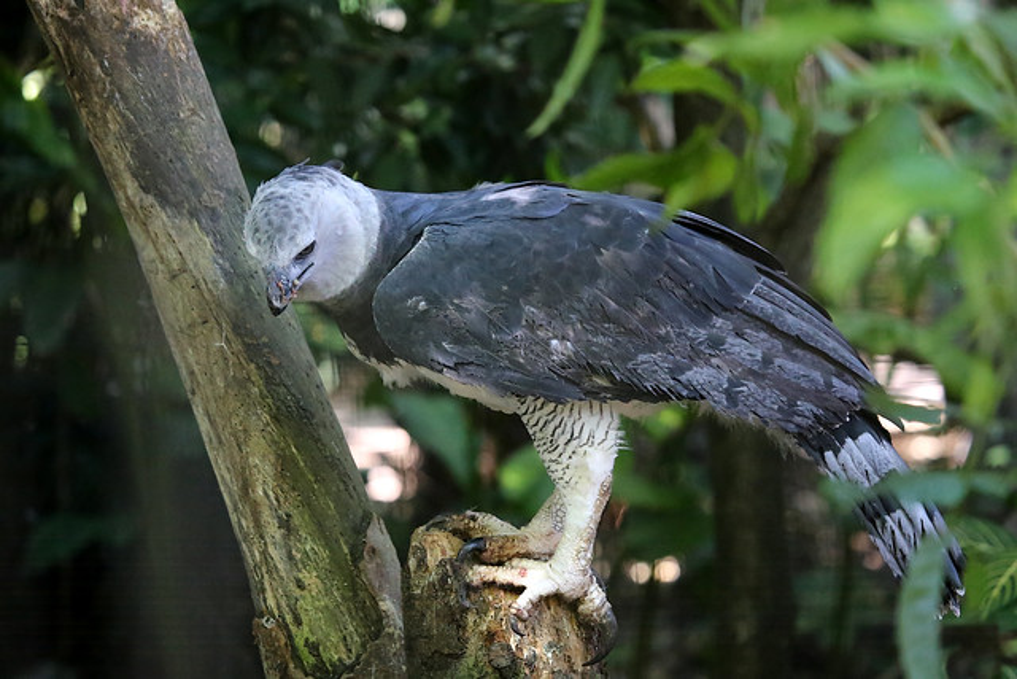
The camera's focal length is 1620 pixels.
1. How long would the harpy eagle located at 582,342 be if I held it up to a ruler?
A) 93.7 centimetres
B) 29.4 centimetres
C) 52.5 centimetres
A
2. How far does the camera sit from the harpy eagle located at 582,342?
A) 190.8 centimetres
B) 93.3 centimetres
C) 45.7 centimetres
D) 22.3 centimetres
A
